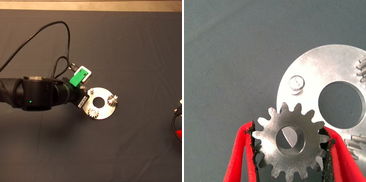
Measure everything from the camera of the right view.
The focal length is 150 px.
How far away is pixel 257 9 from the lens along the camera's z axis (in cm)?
17.6

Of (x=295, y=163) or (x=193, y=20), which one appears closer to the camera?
(x=295, y=163)

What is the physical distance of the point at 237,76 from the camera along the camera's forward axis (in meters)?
0.160

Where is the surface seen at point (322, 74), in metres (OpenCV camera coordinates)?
(0.049, -0.017, 0.155)

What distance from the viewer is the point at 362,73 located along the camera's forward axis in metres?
0.148

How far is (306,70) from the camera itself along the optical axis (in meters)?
0.155

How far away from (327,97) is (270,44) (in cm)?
8.6

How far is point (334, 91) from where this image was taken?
0.520ft

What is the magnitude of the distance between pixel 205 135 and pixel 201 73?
0.067 metres

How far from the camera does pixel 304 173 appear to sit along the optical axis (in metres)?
0.072

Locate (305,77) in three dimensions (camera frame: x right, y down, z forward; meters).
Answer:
(0.032, -0.014, 0.154)

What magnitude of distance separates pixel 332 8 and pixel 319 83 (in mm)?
99

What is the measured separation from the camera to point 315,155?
0.246 ft

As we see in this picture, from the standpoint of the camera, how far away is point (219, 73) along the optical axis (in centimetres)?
16.0

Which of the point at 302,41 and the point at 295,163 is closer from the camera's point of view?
the point at 295,163

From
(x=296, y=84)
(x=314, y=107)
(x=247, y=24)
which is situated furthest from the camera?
(x=247, y=24)

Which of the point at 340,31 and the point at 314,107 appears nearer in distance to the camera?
the point at 314,107

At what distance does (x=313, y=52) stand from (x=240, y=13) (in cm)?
9.7

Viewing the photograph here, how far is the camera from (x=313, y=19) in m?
0.175

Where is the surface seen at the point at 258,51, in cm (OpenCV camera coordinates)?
(-1.9, -4.5, 16.6)

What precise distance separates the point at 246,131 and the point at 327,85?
10.6cm

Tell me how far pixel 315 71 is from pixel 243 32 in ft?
0.304

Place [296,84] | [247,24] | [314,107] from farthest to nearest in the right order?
[247,24], [314,107], [296,84]
